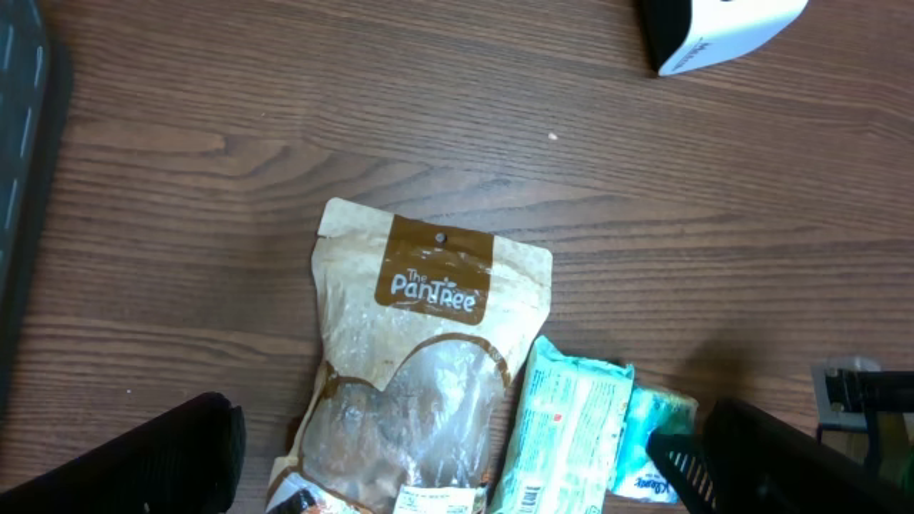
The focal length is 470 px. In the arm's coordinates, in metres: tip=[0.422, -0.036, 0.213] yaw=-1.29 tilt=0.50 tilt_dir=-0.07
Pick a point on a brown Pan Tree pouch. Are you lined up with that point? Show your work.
Brown Pan Tree pouch: pixel (436, 291)
Where the gripper would land: (401, 317)
Gap right in the image: about 0.021 m
Gap up in the image: about 0.016 m
Image right, in the arm's axes = (cos(yaw), sin(yaw)) = (cos(-1.29), sin(-1.29)) = (0.277, -0.961)
Image up, in the arm's axes = (-sin(yaw), cos(yaw)) = (0.961, 0.277)
Move = gap right * image right + gap up * image up = 0.021 * (0.277, -0.961) + 0.016 * (0.961, 0.277) = (0.021, -0.016) m
Target = tip + move = (0.422, -0.036) + (0.021, -0.016) = (0.443, -0.052) m
Distance to move = sqrt(0.021^2 + (-0.016)^2) = 0.026 m
Lined up (within 0.02 m)? 0.026 >= 0.02, so no
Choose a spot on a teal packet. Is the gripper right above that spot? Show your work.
Teal packet: pixel (563, 447)
Where the gripper would land: (401, 317)
Gap right in the image: about 0.109 m
Gap up in the image: about -0.089 m
Image right, in the arm's axes = (cos(yaw), sin(yaw)) = (cos(-1.29), sin(-1.29)) = (0.277, -0.961)
Image up, in the arm's axes = (-sin(yaw), cos(yaw)) = (0.961, 0.277)
Move = gap right * image right + gap up * image up = 0.109 * (0.277, -0.961) + (-0.089) * (0.961, 0.277) = (-0.055, -0.129) m
Target = tip + move = (0.422, -0.036) + (-0.055, -0.129) = (0.367, -0.165) m
Distance to move = sqrt((-0.055)^2 + (-0.129)^2) = 0.140 m
Lined up (within 0.02 m)? 0.140 >= 0.02, so no
